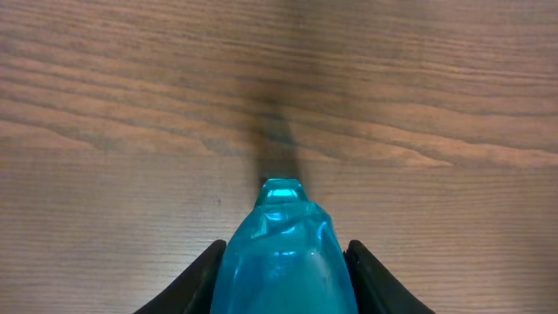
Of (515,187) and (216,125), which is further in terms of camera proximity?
(515,187)

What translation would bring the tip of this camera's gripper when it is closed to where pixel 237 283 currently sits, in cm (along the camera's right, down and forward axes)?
(-1.0, -0.1, -2.3)

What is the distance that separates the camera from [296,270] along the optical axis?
0.072 meters

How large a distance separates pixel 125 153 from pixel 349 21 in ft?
0.680

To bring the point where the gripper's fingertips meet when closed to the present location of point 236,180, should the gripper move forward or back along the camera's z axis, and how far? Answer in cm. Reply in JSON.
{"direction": "forward", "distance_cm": 12.2}

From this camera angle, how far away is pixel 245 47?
8.85 inches

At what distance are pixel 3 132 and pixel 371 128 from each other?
27.5 centimetres

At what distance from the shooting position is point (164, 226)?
0.685 ft

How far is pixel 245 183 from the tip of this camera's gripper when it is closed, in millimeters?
127

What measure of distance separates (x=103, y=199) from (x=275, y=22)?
0.190 meters

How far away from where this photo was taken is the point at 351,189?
0.750ft

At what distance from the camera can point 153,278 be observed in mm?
206

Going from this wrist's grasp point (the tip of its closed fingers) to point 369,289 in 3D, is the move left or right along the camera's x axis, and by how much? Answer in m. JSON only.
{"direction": "right", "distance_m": 0.021}

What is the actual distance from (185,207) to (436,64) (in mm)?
240

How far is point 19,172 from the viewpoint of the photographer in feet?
0.653

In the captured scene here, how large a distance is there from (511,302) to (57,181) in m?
0.375

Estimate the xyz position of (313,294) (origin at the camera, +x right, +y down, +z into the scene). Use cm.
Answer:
(0.8, 3.4, 7.0)

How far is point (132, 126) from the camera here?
0.690 feet

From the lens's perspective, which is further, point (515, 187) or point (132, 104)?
point (515, 187)

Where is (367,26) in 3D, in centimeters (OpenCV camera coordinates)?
(7.3, -11.1, 23.9)

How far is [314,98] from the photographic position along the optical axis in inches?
9.03

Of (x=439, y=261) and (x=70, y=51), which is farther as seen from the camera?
(x=439, y=261)

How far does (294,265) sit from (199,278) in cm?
2.4

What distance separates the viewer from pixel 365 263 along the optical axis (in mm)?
73

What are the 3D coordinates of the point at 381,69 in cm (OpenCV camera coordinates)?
(8.5, -7.5, 23.8)
